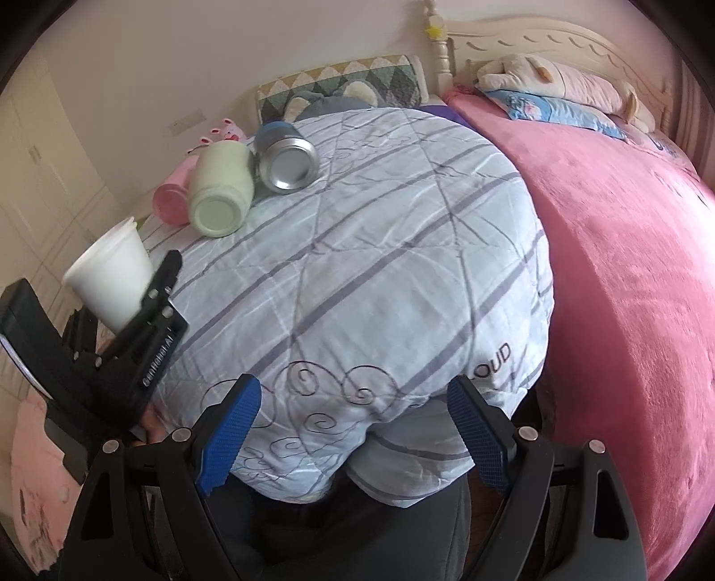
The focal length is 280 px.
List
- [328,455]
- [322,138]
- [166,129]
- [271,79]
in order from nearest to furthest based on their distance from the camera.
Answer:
[328,455]
[322,138]
[271,79]
[166,129]

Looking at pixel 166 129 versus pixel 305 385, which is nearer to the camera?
pixel 305 385

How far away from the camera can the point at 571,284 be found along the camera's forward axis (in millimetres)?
370

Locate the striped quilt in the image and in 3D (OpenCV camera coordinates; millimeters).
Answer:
(358, 250), at (4, -38, 189)

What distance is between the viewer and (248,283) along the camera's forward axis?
19.7cm

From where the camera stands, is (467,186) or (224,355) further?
(467,186)

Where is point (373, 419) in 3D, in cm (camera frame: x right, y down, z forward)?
(1.3, 7.1, 16.4)

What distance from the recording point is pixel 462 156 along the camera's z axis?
0.821 feet

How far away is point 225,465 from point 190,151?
95.6cm

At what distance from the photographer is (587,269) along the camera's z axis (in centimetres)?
32.3

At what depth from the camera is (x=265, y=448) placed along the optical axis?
16.8 cm

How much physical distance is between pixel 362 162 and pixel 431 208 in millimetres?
121

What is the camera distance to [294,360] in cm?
15.2

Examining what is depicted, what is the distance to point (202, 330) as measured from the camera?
181 mm

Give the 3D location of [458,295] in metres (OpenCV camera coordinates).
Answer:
(0.062, -0.006, 0.154)

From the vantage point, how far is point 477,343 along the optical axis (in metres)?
0.15

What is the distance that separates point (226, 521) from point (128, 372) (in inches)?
12.23

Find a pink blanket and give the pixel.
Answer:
(626, 268)

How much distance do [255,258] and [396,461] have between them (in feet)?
0.71
